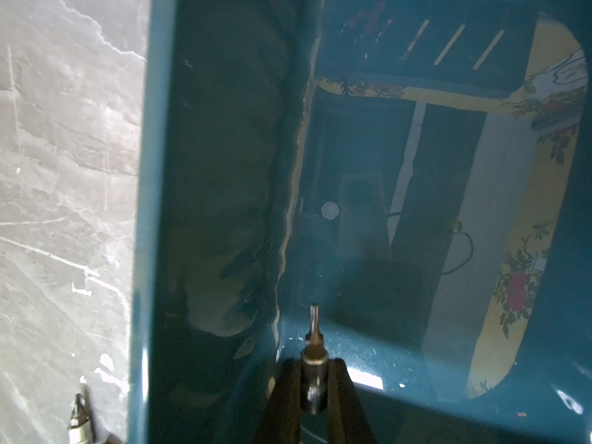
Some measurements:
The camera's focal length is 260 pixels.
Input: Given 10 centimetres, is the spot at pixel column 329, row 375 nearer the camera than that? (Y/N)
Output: Y
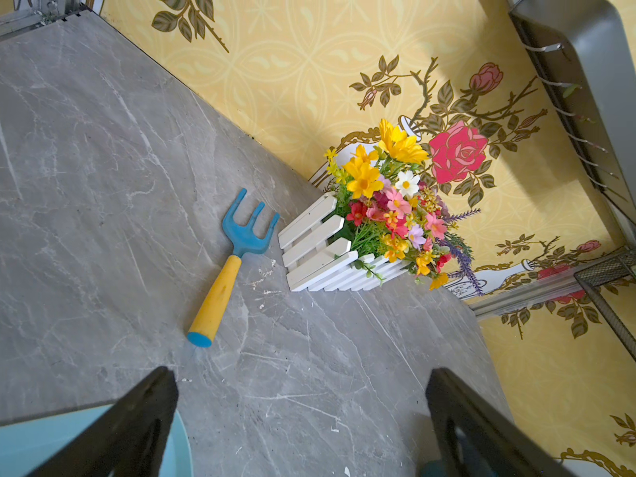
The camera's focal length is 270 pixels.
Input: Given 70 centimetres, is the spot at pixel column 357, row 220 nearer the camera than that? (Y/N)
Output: Y
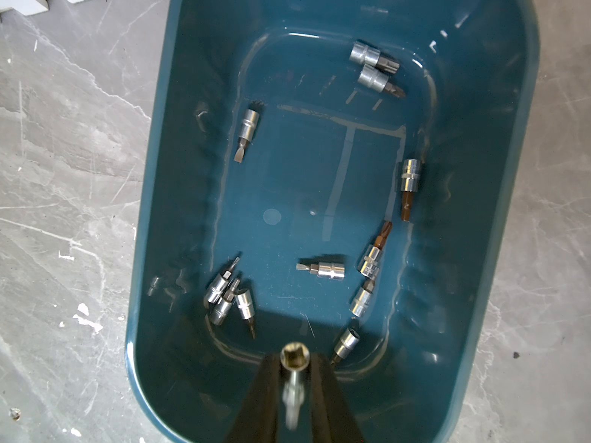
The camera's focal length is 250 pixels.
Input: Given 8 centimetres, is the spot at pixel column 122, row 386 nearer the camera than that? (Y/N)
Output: N
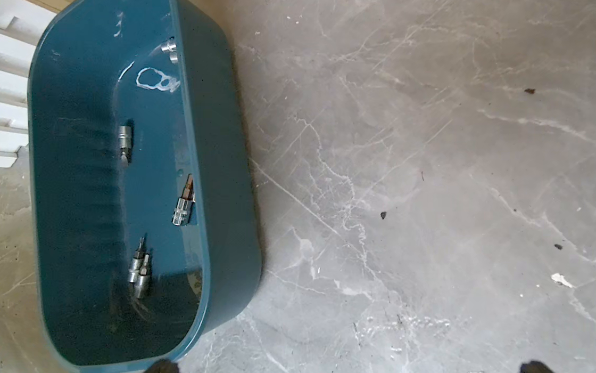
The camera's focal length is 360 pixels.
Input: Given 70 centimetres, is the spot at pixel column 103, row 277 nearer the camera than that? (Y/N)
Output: Y
